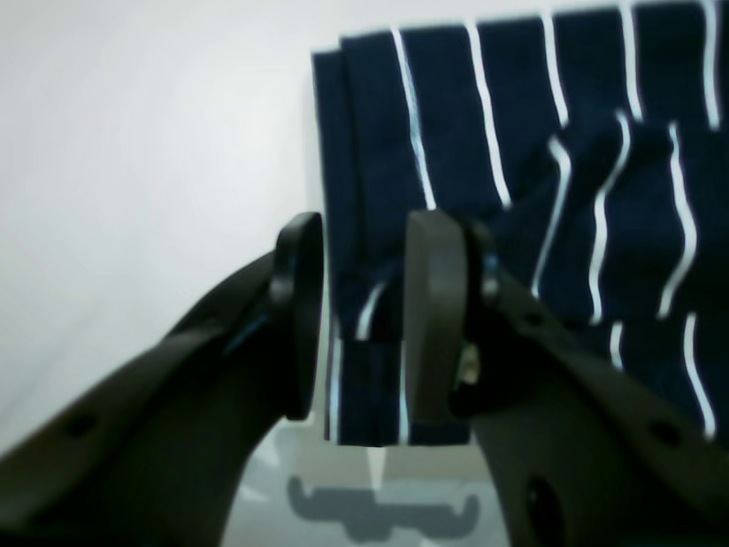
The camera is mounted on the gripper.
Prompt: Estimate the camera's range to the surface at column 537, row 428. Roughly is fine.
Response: about 8 cm

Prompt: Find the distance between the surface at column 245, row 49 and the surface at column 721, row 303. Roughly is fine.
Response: about 21 cm

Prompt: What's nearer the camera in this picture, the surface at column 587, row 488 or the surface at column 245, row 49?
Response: the surface at column 587, row 488

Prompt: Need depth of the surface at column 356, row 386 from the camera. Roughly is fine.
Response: about 18 cm

